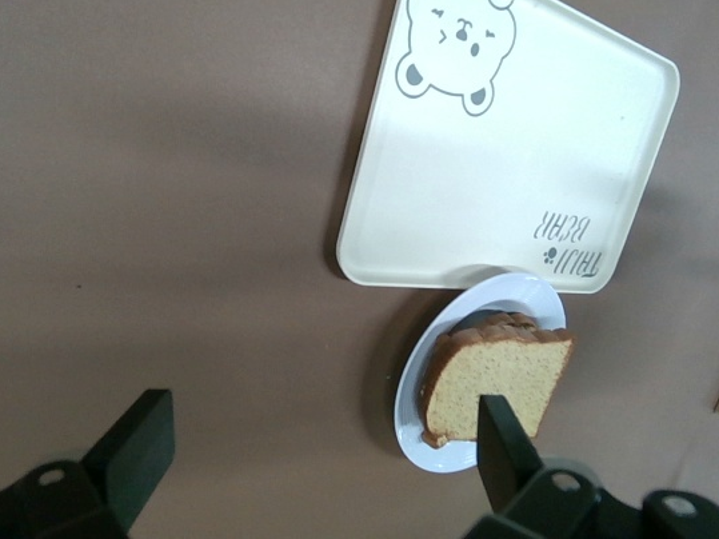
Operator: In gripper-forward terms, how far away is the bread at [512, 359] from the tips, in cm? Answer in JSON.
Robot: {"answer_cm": 29}
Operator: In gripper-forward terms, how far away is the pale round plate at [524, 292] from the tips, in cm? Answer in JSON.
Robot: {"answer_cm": 34}
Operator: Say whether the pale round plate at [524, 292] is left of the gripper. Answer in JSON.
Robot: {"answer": false}
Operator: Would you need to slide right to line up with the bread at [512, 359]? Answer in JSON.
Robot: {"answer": true}
